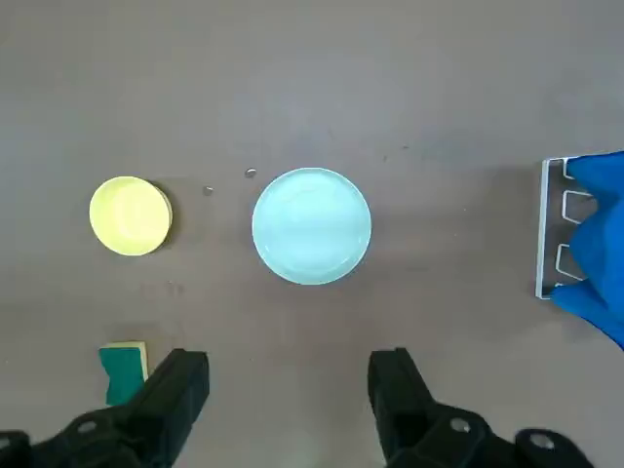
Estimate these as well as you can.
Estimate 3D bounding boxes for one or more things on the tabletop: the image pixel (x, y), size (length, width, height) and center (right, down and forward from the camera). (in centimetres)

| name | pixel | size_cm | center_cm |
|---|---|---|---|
| yellow bowl | [130, 215] | [11.4, 11.0, 3.9] | [-27.7, -2.8, 58.2] |

